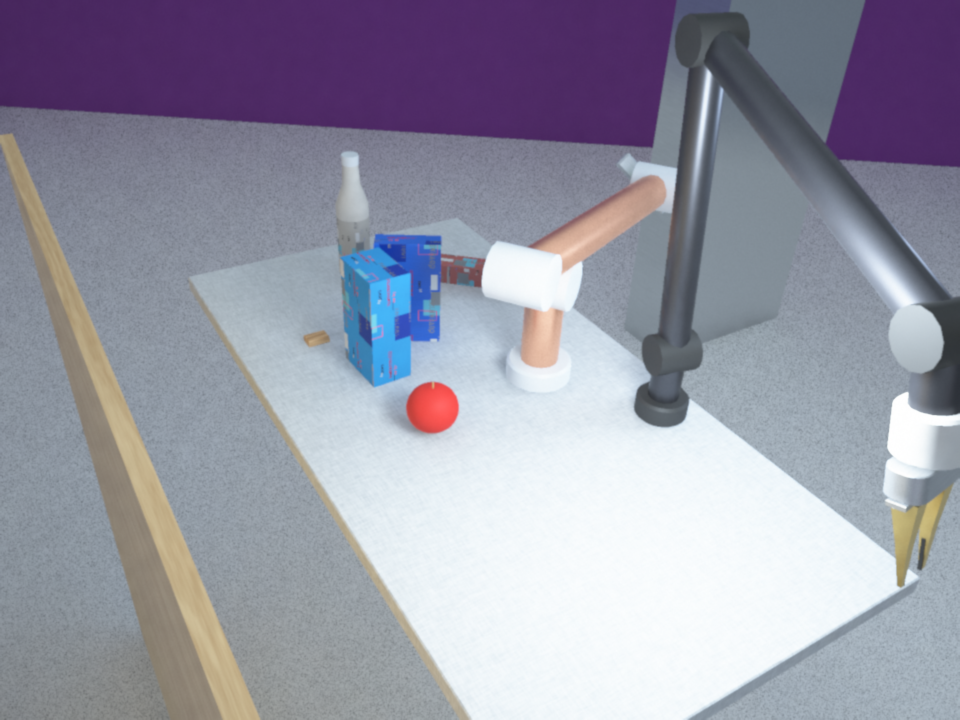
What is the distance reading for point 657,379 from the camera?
4.091 ft

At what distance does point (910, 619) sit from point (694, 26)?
68.08 inches

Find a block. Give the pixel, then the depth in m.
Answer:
(316, 338), 1.409 m

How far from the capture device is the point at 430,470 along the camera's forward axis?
1173mm

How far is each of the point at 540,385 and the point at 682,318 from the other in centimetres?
24.9

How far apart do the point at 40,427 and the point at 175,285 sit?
35.25 inches

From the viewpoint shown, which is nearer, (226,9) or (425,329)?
(425,329)

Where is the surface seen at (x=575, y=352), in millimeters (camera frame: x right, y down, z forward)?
(160, -13, 1428)

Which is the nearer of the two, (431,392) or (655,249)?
(431,392)

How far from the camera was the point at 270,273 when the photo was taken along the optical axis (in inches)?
63.31

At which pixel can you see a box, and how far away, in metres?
[376, 316], 1.254 metres

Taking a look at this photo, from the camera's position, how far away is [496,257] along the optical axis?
3.686ft

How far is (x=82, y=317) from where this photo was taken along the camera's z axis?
898 millimetres

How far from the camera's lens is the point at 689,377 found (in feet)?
9.660

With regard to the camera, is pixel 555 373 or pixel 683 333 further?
pixel 555 373

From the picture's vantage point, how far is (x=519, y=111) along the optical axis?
4715 mm

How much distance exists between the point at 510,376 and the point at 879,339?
236.1 centimetres

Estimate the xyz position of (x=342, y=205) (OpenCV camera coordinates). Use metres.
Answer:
(-0.247, -0.278, 1.530)

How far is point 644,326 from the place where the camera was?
120.88 inches
